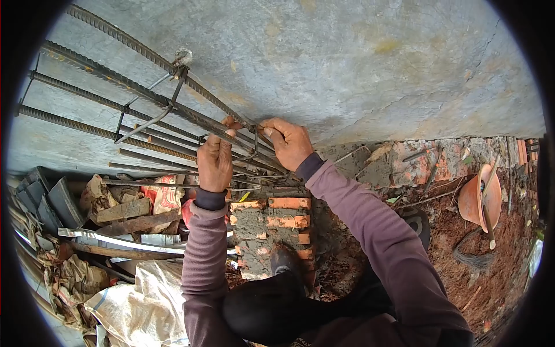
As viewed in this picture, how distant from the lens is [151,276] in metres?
0.530

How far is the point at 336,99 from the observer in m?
0.290

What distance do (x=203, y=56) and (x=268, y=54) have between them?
0.078m

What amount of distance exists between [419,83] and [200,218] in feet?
1.480

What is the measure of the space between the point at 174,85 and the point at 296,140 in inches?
8.83

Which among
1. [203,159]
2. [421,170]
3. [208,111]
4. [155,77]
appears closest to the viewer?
[155,77]

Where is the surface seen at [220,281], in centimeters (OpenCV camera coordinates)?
(-12.2, 21.2, 30.6)

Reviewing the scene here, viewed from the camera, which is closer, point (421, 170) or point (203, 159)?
point (203, 159)

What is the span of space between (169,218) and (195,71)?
0.811 metres

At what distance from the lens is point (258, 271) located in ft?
2.220

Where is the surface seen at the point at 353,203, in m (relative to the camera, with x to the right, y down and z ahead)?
(0.128, 0.044, 0.288)

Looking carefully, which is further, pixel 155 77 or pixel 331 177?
pixel 331 177

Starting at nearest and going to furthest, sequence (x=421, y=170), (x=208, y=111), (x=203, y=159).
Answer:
1. (x=203, y=159)
2. (x=208, y=111)
3. (x=421, y=170)

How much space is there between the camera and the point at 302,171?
0.317 metres

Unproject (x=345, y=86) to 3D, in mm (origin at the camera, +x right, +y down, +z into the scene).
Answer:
(106, -150, 248)

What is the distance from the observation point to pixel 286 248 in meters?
0.621

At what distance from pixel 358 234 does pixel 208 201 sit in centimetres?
26.8

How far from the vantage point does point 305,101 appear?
29.9cm

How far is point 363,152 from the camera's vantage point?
0.596 m

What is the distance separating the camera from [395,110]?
32.3 centimetres

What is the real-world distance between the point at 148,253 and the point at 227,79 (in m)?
0.888

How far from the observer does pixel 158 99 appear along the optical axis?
0.126 metres

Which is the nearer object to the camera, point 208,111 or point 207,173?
point 207,173
